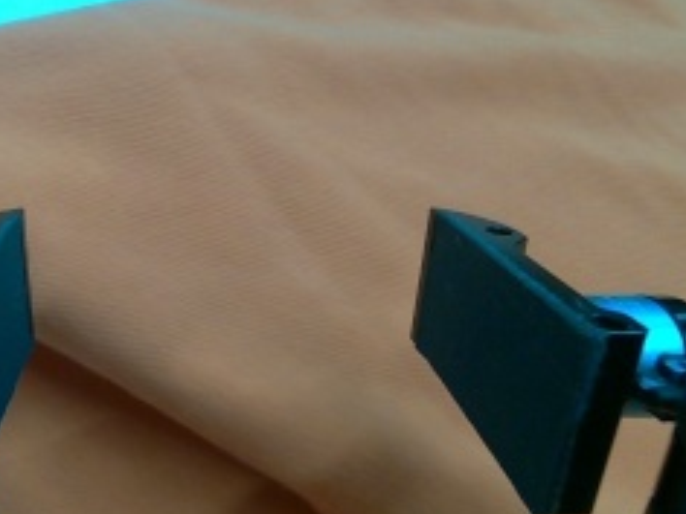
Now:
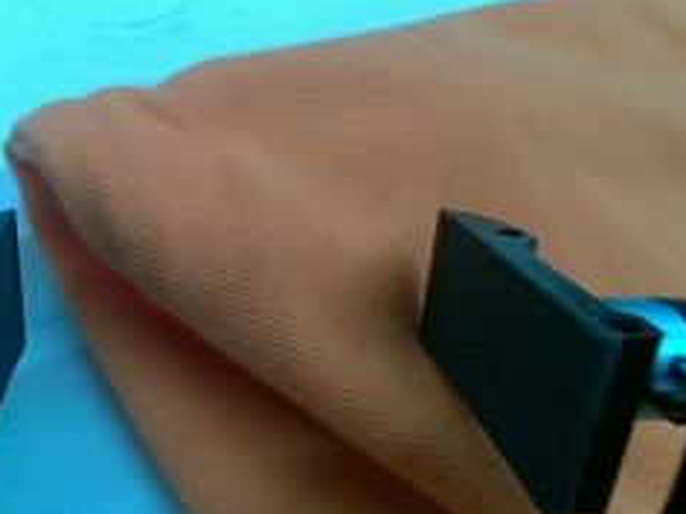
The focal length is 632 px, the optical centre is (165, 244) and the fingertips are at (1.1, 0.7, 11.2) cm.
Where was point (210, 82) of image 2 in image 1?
out of view
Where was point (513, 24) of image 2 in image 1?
out of view
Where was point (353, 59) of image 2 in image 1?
[44, 33]
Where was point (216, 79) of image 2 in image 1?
out of view
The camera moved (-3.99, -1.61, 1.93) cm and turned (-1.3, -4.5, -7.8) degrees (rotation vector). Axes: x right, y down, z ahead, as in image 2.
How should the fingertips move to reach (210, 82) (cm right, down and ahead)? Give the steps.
In image 1: out of view, so can't triangulate
Depth by eye: about 11.1 cm
Right of the camera = (x - centre x) * depth / focal length = (210 - 165) * 11.1 / 632 = 0.8 cm
Down from the camera = (y - centre y) * depth / focal length = (82 - 244) * 11.1 / 632 = -2.8 cm
From the fingertips = (right, down, depth) - fingertips = (0.8, -2.8, 11.1) - (1.1, 0.7, 11.2) = (-0.3, -3.5, -0.1) cm
If I closed now, would that point be between the fingertips? no
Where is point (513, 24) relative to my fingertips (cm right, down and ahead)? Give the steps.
In image 1: out of view, so can't triangulate
Depth by eye: about 16.1 cm
Right of the camera: about 9.0 cm
Down from the camera: about -5.7 cm
From the fingertips = (right, down, depth) - fingertips = (9.0, -5.7, 16.1) - (1.1, 0.7, 11.2) = (7.9, -6.4, 4.9) cm
If I closed now, would that point be between the fingertips? no
